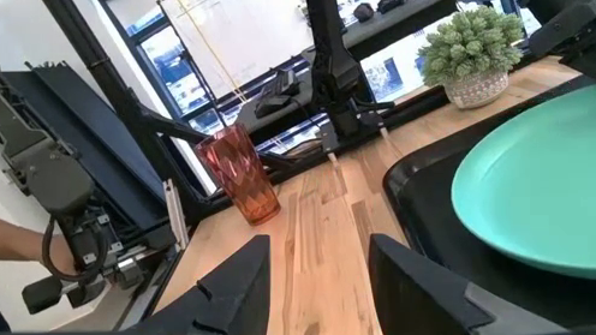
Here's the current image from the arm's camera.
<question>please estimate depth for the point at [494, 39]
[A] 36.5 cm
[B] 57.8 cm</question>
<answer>B</answer>
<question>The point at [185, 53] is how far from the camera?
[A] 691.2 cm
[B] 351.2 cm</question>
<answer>B</answer>
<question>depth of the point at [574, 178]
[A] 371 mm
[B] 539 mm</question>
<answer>A</answer>
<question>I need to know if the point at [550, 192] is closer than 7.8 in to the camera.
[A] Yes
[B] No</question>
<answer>B</answer>
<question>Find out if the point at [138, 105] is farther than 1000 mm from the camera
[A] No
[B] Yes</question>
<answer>A</answer>
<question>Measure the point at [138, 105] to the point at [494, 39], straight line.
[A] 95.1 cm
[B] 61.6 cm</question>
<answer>B</answer>
